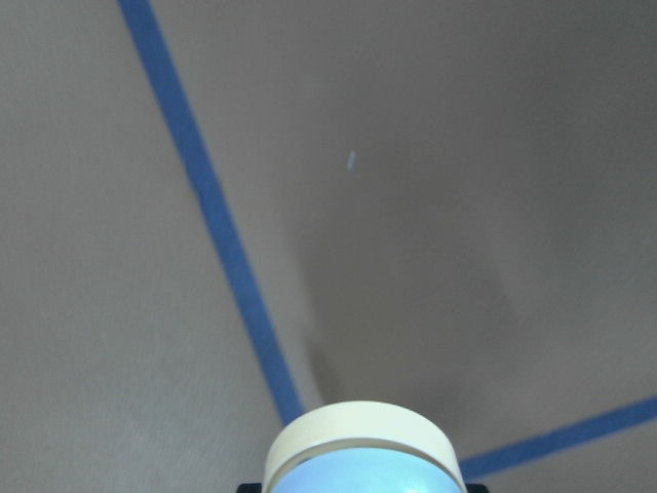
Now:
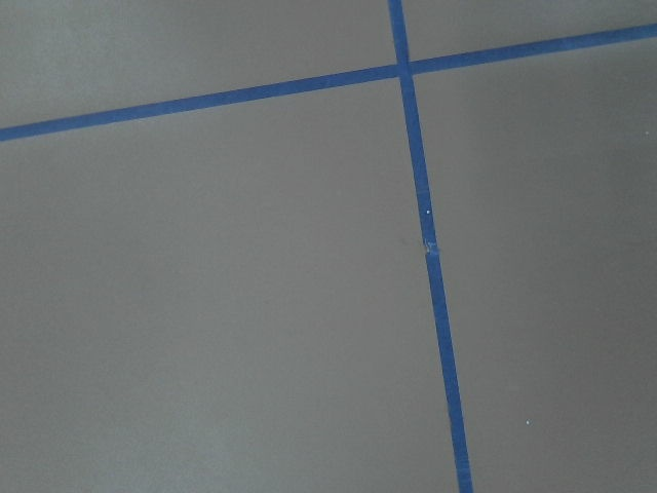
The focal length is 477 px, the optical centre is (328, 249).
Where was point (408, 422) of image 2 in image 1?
[129, 250]
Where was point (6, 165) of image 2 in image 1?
out of view
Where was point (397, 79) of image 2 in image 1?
out of view
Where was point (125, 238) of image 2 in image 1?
out of view
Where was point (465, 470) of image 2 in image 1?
[256, 314]
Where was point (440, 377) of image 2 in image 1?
[167, 150]
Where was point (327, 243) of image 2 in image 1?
out of view
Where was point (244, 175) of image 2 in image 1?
out of view
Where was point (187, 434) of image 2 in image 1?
out of view
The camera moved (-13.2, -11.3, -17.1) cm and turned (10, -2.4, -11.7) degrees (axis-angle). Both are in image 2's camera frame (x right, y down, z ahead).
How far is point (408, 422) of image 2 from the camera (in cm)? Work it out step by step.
Match in image 1: (129, 250)
Lens distortion: small
Without the rotation = (129, 250) rotated by (-10, 2.4, 11.7) degrees = (146, 294)
Disparity in x = 146 − 408 = -262 px
Pixels from centre = 146 − 328 = -182 px
Depth = (focal length × move right − pixels from centre × move ahead) / disparity = (477 × (-13.2) − (-182) × (-17.1)) / (-262) = (-6296.4 − 3112.2) / (-262) = -9408.6 / (-262) = 35.9 cm
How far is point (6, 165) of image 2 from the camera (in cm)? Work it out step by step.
Match in image 1: out of view, so can't triangulate
Estimated depth ≈ 37.7 cm
